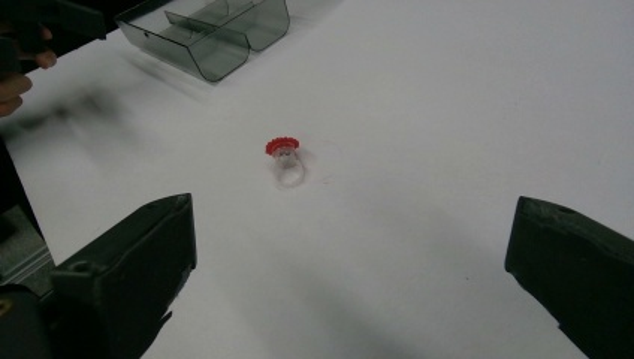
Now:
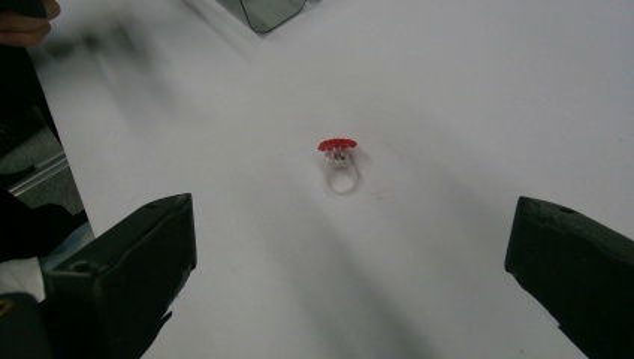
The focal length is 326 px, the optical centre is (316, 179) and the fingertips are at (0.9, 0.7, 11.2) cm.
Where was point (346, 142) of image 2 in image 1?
[288, 141]
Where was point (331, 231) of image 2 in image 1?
[284, 218]
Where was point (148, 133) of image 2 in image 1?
[114, 171]
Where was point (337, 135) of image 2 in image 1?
[280, 136]
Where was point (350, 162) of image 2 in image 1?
[295, 158]
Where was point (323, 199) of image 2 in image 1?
[275, 194]
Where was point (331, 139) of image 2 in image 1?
[274, 139]
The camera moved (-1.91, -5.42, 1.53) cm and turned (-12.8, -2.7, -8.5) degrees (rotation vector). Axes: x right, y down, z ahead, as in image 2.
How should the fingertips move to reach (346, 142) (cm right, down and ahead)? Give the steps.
In image 1: (288, 141)
Lens distortion: small
Corrected for the turn = (288, 141) rotated by (12.8, 2.7, 8.5) degrees = (314, 61)
Disparity in y = 61 - 142 = -81 px
Pixels from centre = 61 - 179 = -118 px
Depth = (focal length × move down - pixels from centre × move ahead) / disparity = (326 × (-5.42) - (-118) × 1.53) / (-81) = (-1766.92 - (-180.54)) / (-81) = -1586.38 / (-81) = 19.6 cm
Right of the camera = (x - centre x) × depth / focal length = (346 - 316) × 19.6 / 326 = 1.8 cm
Down from the camera = (y - centre y) × depth / focal length = (142 - 179) × 19.6 / 326 = -2.2 cm
Offset = (right, down, depth) - fingertips = (1.8, -2.2, 19.6) - (0.9, 0.7, 11.2) = (0.9, -2.9, 8.4) cm
Would closing now pinch that exact spot? no
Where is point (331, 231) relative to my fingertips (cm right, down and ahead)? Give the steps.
In image 1: (284, 218)
Lens distortion: small
Corrected for the turn = (284, 218) rotated by (12.8, 2.7, 8.5) degrees = (299, 141)
Disparity in y = 141 - 231 = -90 px
Pixels from centre = 141 - 179 = -38 px
Depth = (focal length × move down - pixels from centre × move ahead) / disparity = (326 × (-5.42) - (-38) × 1.53) / (-90) = (-1766.92 - (-58.14)) / (-90) = -1708.78 / (-90) = 19.0 cm
Right of the camera = (x - centre x) × depth / focal length = (331 - 316) × 19.0 / 326 = 0.9 cm
Down from the camera = (y - centre y) × depth / focal length = (231 - 179) × 19.0 / 326 = 3.0 cm
Offset = (right, down, depth) - fingertips = (0.9, 3.0, 19.0) - (0.9, 0.7, 11.2) = (0.0, 2.3, 7.8) cm
Would closing now pinch that exact spot? no
